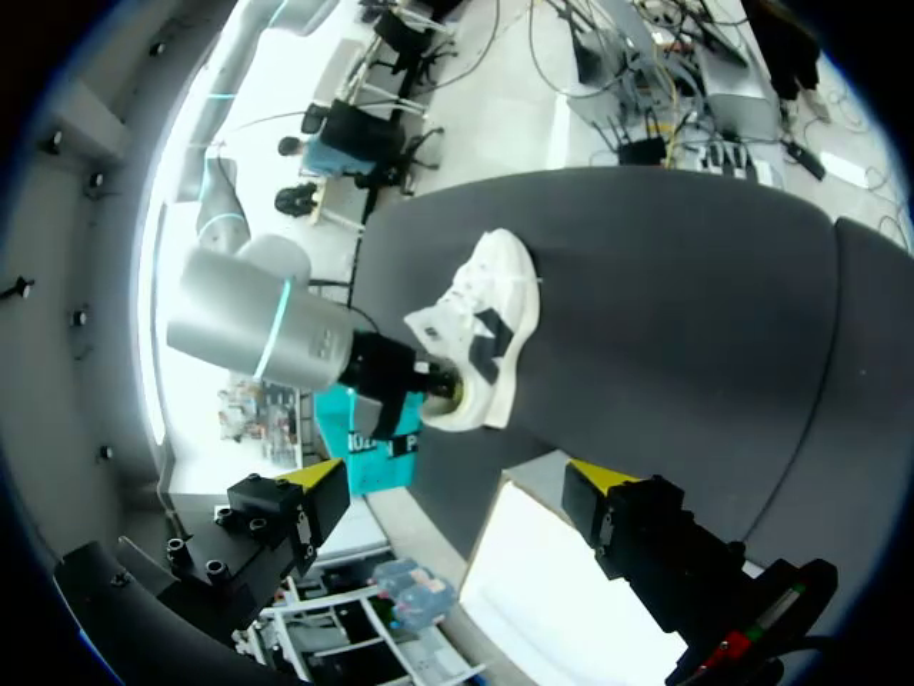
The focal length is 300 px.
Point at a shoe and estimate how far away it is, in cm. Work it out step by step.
Pixel: (480, 325)
Edge pixels: (438, 428), (499, 228)
Apparent span = √((499 - 438)² + (428 - 228)²) = 209 px
Real span ≈ 28.4 cm
Distance = focal length · real span / apparent span = 300 · 28.4 / 209 = 40.8 cm
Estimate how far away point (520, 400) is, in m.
0.415
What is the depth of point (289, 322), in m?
0.226
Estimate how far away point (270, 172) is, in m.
2.283
